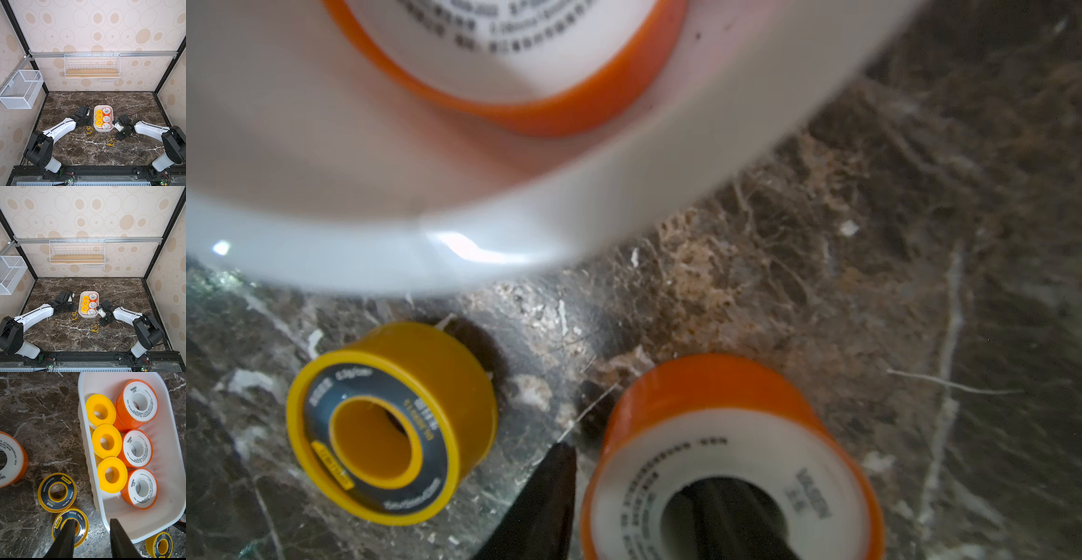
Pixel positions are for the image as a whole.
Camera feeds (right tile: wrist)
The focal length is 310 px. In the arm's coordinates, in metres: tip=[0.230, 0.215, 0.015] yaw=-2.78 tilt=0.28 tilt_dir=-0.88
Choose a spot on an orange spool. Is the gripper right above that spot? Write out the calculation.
Orange spool: at (719, 418)
Going straight down, the gripper lands at: (634, 457)
Error right in the image ≈ 0.021 m
Error up in the image ≈ 0.025 m
Image right, in the arm's axes = (cos(yaw), sin(yaw)) = (cos(-2.78), sin(-2.78)) = (-0.935, -0.354)
Image up, in the arm's axes = (-sin(yaw), cos(yaw)) = (0.354, -0.935)
Move = error right × image right + error up × image up = 0.021 × (-0.935, -0.354) + 0.025 × (0.354, -0.935) = (-0.011, -0.031) m
Goal = tip + move = (0.230, 0.215) + (-0.011, -0.031) = (0.219, 0.184) m
Distance to move = √((-0.011)² + (-0.031)²) = 0.033 m
Lined up (within 0.02 m)? 0.033 ≥ 0.02, so no
